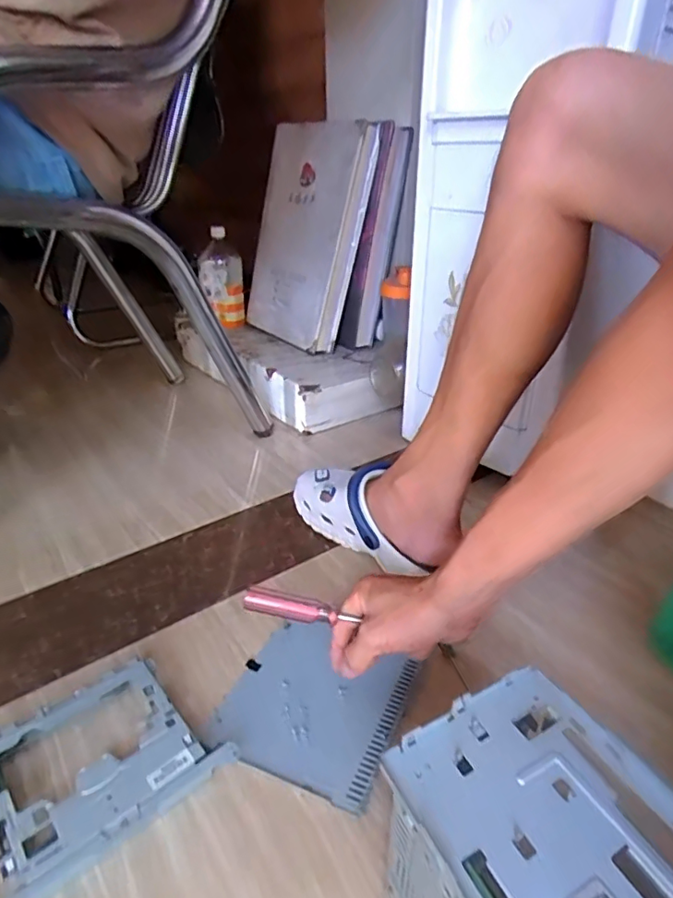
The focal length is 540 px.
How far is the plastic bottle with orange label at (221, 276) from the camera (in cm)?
119.3
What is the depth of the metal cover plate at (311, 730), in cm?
48.7
